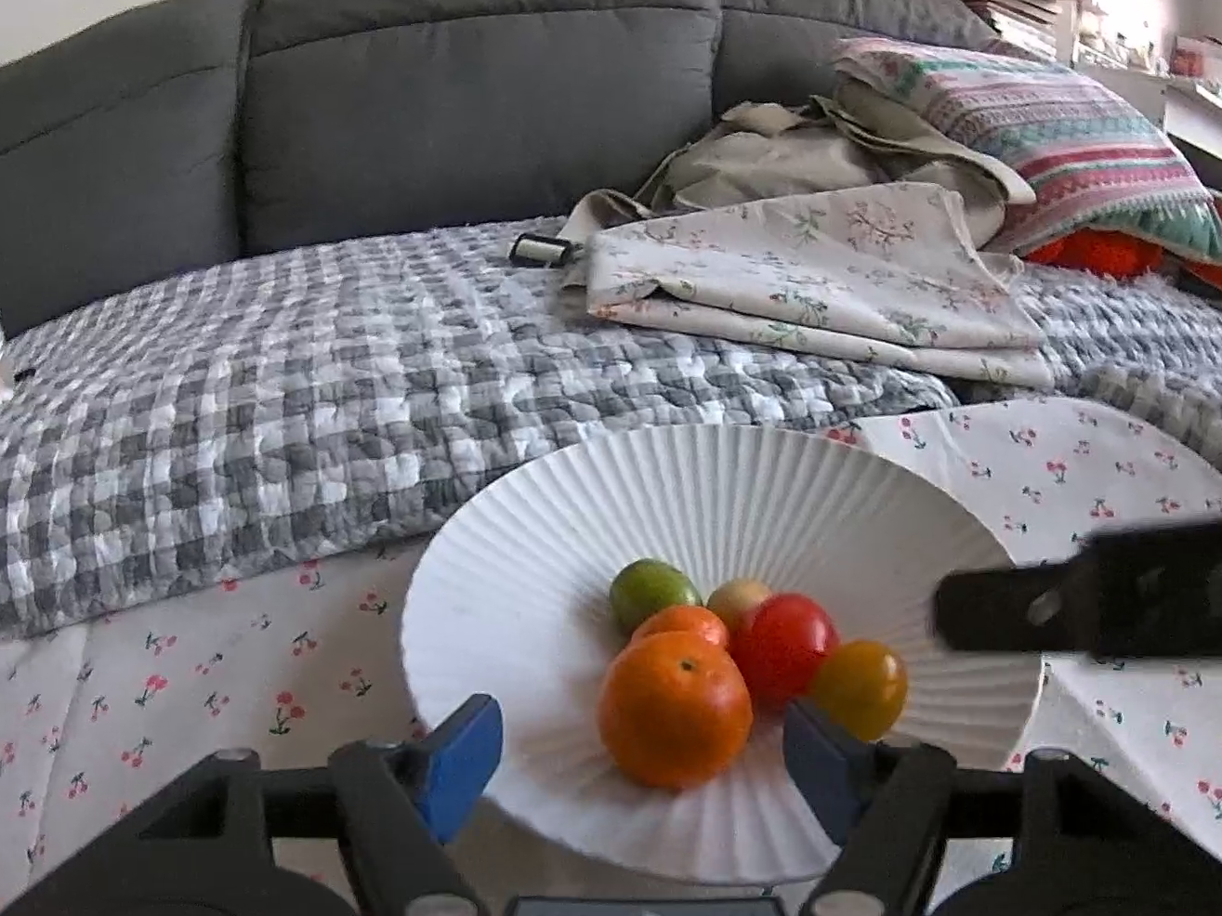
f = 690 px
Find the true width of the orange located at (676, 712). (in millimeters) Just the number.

41

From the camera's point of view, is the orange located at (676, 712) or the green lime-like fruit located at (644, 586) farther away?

green lime-like fruit

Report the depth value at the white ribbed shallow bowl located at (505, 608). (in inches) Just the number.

9.5

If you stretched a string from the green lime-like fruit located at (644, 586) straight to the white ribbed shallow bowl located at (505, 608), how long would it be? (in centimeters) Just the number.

5.0

